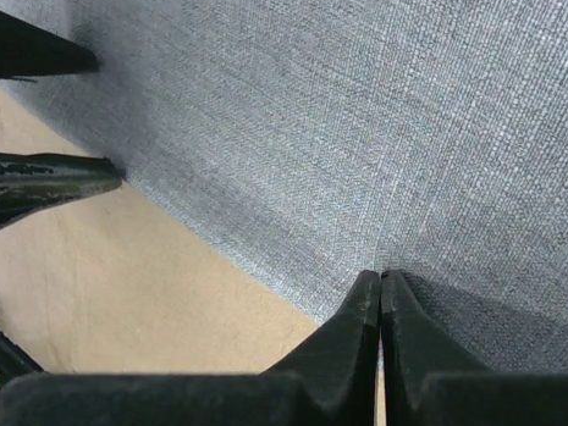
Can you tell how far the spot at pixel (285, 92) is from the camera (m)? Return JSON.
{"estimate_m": 0.148}
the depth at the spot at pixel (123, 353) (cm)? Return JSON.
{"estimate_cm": 32.2}
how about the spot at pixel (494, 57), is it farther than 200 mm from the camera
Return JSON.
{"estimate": false}
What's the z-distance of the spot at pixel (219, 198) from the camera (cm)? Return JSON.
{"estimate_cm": 18.6}
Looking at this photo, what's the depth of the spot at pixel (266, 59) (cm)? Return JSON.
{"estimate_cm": 14.9}
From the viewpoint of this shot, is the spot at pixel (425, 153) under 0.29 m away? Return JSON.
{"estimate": true}
